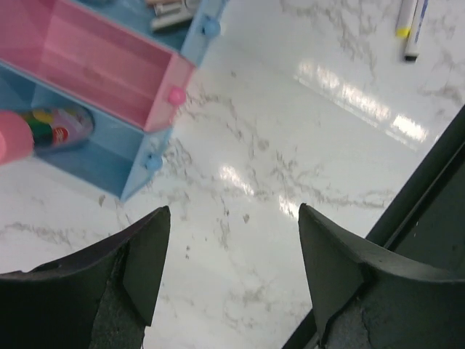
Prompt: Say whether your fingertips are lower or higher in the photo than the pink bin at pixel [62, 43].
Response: The fingertips are lower in the photo.

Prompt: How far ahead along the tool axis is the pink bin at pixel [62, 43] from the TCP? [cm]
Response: Estimated 23.4 centimetres.

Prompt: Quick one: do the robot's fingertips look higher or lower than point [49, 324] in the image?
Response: The robot's fingertips are higher in the image.

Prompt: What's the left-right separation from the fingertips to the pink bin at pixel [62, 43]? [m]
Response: 0.193 metres to the left, more or less.

